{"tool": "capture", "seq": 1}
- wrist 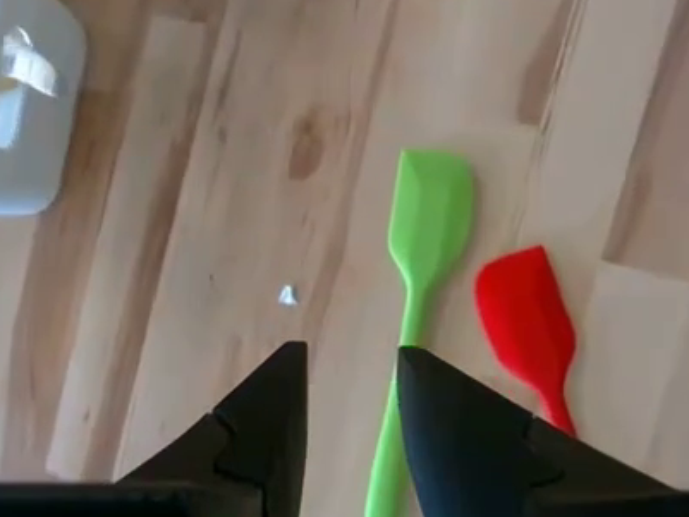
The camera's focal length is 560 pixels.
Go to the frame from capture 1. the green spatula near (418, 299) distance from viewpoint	28.5 centimeters
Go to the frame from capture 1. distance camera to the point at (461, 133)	29.0 centimeters
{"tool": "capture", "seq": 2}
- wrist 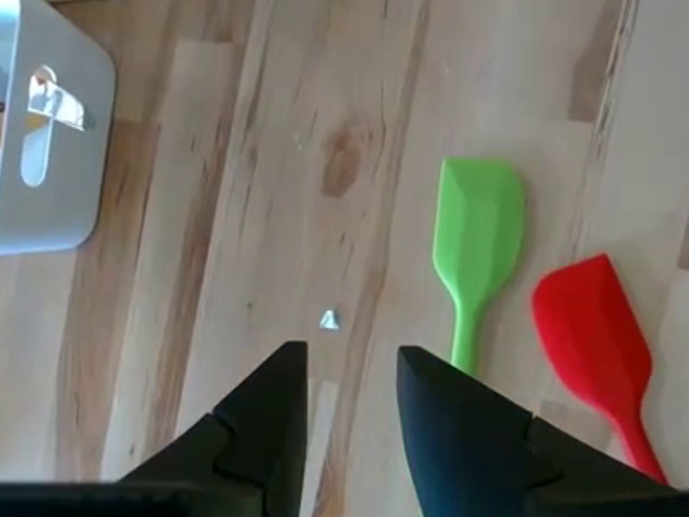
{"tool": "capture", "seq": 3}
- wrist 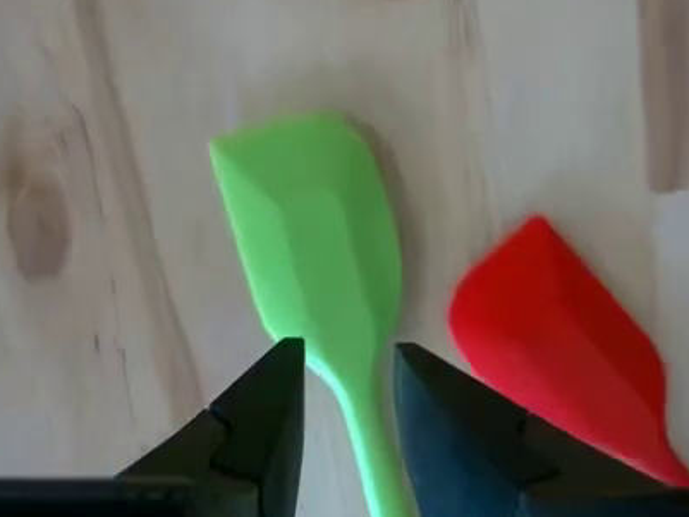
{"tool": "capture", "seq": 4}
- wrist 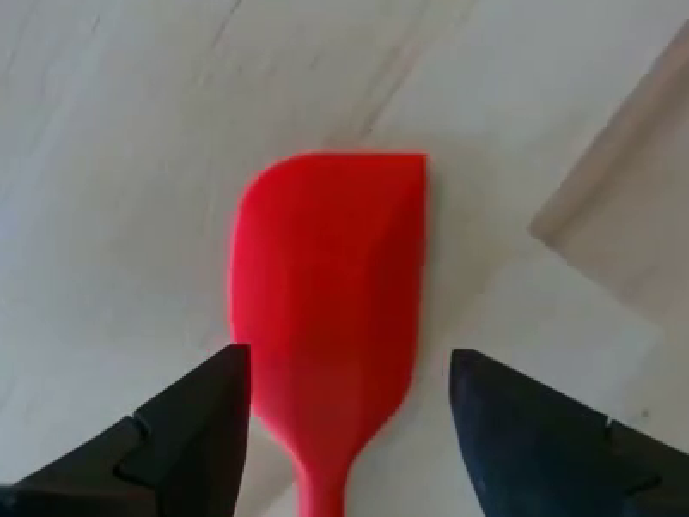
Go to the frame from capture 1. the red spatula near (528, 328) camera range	27.7 centimeters
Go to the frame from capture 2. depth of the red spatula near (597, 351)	25.0 centimeters
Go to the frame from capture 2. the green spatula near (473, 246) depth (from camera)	26.4 centimeters
